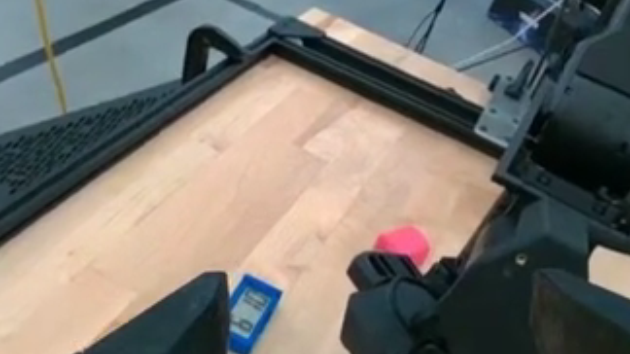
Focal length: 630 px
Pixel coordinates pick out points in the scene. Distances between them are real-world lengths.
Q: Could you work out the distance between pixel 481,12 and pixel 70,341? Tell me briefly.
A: Roughly 3356 millimeters.
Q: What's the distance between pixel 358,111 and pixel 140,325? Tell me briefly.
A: Just about 703 millimeters.
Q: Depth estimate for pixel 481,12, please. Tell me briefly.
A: The camera is 3449 millimeters from pixel 481,12.
